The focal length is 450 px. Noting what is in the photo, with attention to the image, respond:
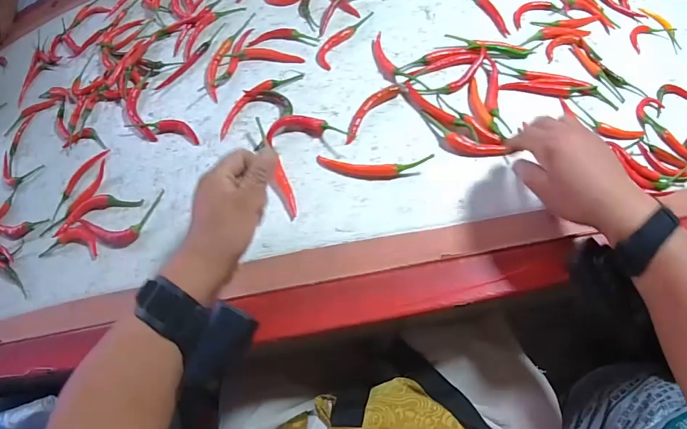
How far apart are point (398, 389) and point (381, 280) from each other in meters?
0.109

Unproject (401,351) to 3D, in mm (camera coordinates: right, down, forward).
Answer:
(61, 147, 464)

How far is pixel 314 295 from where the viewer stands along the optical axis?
0.382m

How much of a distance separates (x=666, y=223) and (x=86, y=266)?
1.796 ft

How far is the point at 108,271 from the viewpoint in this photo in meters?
0.432

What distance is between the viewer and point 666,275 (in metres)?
0.247

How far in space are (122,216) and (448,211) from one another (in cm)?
34.8

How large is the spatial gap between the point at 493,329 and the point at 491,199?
0.157 metres

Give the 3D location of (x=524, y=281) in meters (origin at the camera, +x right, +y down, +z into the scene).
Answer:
(0.158, 0.057, 0.367)

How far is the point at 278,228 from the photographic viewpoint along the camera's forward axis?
0.424 m

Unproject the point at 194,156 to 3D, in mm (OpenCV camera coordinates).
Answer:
(-165, -67, 472)

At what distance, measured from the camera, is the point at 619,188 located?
29.5 cm

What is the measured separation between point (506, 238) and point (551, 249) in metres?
0.045

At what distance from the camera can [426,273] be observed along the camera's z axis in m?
0.384

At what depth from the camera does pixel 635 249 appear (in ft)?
0.885

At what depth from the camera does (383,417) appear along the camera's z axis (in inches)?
14.10

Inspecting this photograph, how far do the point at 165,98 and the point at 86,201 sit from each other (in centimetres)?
15.3

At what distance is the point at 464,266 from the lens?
383 millimetres
